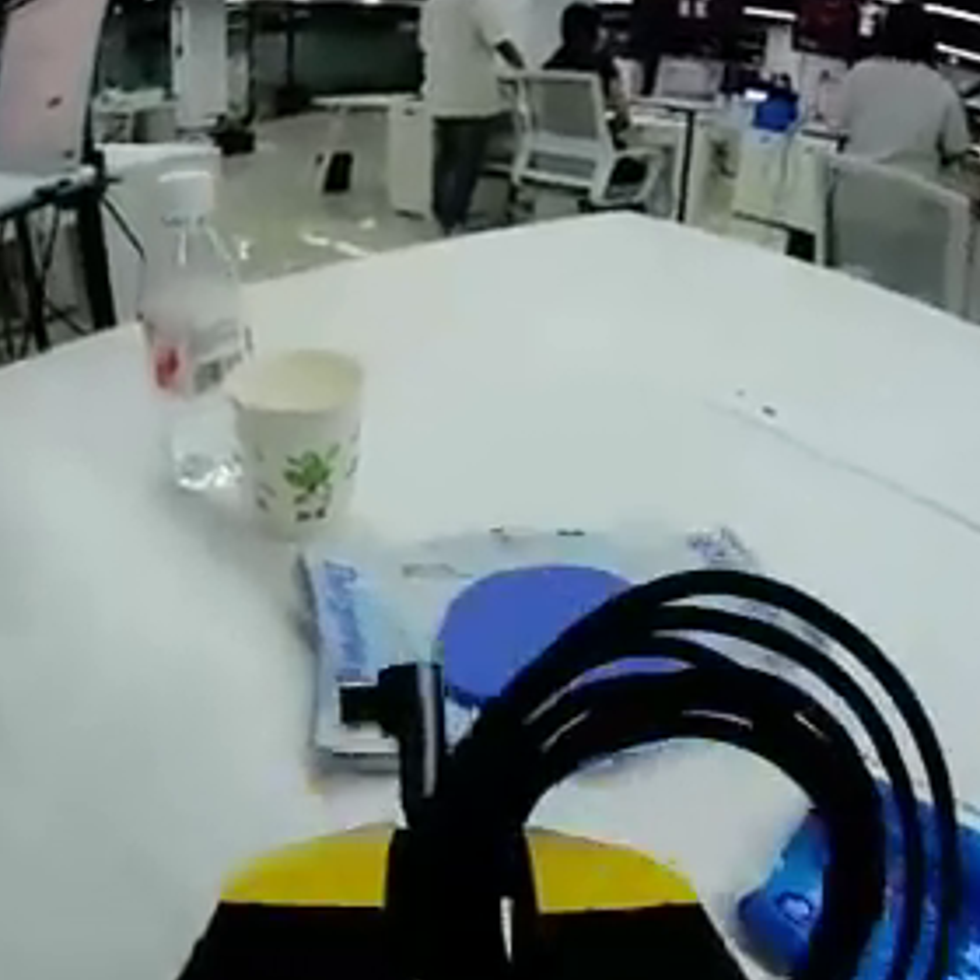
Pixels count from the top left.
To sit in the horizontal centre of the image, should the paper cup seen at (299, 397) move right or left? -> Right
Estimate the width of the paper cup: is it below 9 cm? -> Yes
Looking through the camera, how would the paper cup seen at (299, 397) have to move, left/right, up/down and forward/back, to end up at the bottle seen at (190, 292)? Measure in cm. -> 6.2 cm to the left, 5.9 cm up, 0.7 cm forward
